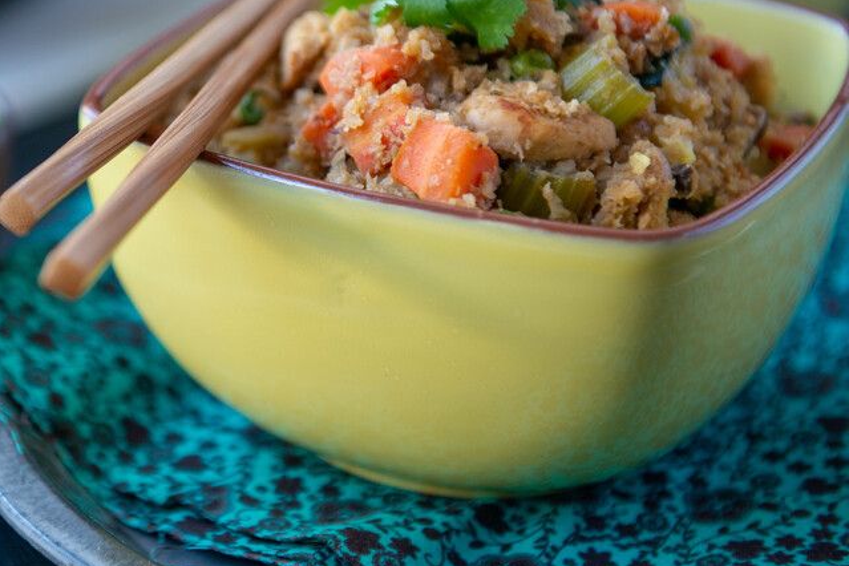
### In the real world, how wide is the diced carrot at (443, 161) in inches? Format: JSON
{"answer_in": 0.7}

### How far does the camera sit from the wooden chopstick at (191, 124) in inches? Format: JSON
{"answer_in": 16.1}

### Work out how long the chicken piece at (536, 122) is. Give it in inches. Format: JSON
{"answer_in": 1.2}

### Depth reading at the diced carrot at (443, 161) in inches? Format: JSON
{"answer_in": 15.7}

